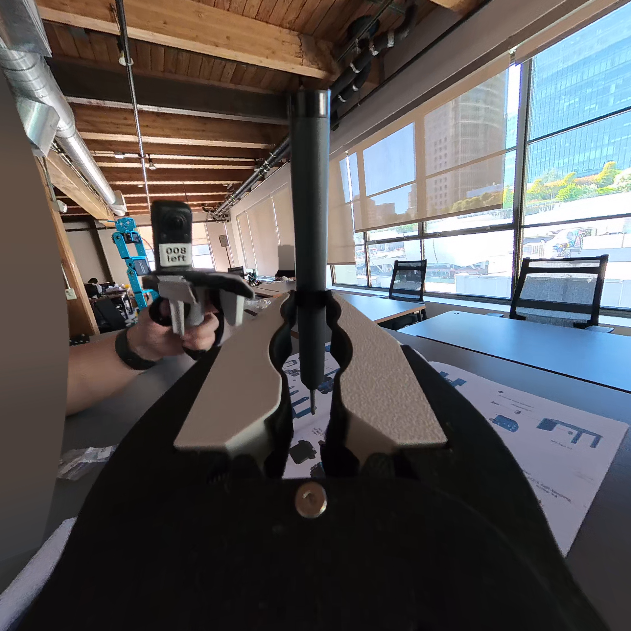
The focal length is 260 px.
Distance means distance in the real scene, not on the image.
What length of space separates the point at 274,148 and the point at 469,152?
3.220 m

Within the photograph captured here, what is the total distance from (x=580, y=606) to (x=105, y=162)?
653.0cm

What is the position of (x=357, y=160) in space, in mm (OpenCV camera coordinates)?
(721, -2640, 4520)

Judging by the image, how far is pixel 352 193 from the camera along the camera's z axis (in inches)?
189.07

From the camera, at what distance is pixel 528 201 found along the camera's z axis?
274.0 cm

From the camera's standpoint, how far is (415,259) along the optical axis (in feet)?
13.425

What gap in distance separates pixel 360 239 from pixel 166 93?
342.4cm

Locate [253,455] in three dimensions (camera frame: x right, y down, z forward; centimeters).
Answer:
(-1.6, 3.6, 6.9)

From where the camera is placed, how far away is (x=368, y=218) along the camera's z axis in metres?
4.662

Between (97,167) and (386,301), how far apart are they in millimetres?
4864

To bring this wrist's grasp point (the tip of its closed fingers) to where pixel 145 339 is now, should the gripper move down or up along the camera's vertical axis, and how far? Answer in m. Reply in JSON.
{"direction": "down", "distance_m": 0.045}

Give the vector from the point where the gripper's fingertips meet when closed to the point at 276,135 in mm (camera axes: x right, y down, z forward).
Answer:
(-709, -3297, 4717)

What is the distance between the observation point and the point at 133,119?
12.588ft

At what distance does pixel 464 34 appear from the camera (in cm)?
258.4

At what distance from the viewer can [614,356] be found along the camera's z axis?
1106 millimetres

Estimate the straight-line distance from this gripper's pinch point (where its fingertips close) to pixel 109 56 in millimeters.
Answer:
4349

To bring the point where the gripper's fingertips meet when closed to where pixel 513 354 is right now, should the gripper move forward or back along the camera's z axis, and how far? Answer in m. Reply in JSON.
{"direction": "forward", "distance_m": 1.084}

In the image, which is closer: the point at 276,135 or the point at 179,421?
the point at 179,421

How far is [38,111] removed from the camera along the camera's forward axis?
2280 millimetres

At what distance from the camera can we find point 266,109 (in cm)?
374.3

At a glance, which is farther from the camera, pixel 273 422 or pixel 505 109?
pixel 505 109

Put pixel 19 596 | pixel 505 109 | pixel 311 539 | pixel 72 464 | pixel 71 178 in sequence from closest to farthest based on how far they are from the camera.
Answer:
pixel 311 539, pixel 19 596, pixel 72 464, pixel 505 109, pixel 71 178

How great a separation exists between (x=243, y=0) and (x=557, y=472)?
12.264 ft

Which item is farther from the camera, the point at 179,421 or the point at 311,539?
the point at 179,421

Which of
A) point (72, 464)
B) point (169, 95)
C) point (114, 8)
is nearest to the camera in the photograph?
point (72, 464)

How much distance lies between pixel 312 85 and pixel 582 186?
3.408m

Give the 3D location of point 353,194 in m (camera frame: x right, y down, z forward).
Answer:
(0.690, -2.206, 4.810)
